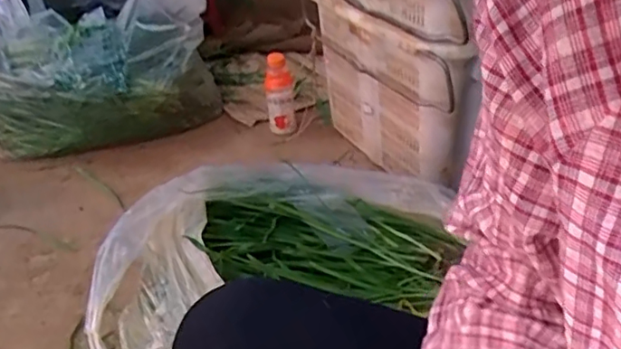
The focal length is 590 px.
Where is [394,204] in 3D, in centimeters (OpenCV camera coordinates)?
(13.4, 4.8, 93.9)

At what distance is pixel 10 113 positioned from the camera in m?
1.293

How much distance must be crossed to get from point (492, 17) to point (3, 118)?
4.237 feet

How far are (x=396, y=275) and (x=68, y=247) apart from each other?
0.672 meters

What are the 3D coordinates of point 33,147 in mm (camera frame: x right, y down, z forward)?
(-626, -60, 1331)

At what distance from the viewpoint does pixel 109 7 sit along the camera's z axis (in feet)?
4.739

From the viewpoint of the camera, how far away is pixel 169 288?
2.503 ft

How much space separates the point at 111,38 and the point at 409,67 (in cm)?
71.2

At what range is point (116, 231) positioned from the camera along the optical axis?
77.5 cm

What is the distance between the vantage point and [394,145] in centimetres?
116.0

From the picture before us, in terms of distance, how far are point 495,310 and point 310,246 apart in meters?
0.535

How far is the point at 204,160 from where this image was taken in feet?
4.304

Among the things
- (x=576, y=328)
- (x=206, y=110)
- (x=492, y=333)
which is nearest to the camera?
(x=576, y=328)

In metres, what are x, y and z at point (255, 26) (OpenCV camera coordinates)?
(-0.163, -0.441, 1.751)

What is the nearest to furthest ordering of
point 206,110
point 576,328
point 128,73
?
1. point 576,328
2. point 128,73
3. point 206,110

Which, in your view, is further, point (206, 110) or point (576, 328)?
point (206, 110)

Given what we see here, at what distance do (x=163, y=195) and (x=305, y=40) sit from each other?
101.0 cm

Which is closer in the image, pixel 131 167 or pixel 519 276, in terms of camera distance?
pixel 519 276

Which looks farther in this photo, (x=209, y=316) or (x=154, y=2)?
(x=154, y=2)

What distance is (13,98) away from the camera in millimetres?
1282

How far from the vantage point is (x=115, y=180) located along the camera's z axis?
4.465ft

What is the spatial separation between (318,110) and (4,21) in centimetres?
69.8

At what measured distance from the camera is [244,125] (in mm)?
1417
